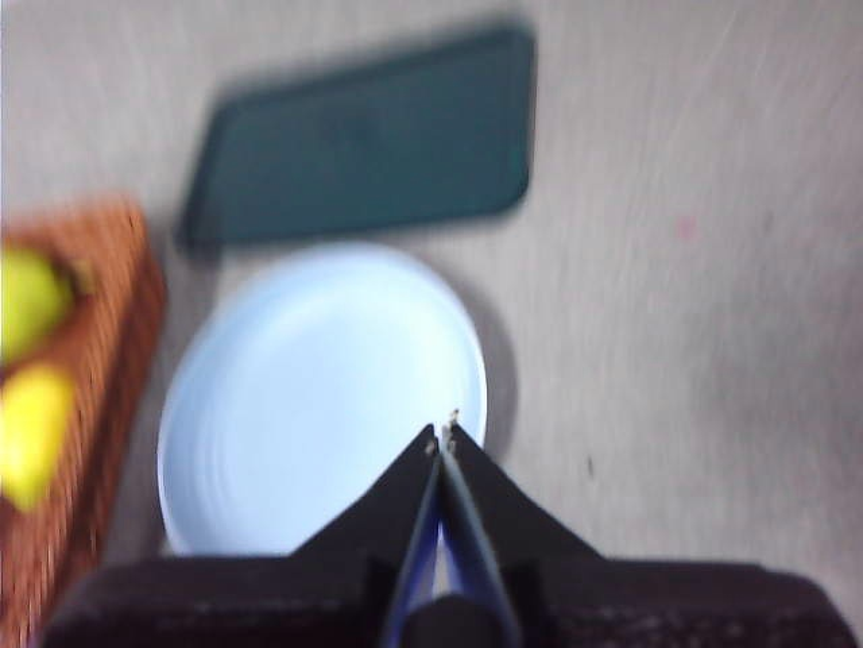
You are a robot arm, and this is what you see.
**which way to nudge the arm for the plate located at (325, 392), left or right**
Left!

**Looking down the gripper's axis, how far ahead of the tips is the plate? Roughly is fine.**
22 cm in the pointing direction.

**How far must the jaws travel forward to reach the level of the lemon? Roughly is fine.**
About 21 cm along the axis.

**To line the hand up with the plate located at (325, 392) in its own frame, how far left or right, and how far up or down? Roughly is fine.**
It's 7 cm left and 10 cm down in the gripper's frame.

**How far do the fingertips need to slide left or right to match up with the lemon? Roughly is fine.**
Approximately 25 cm left.

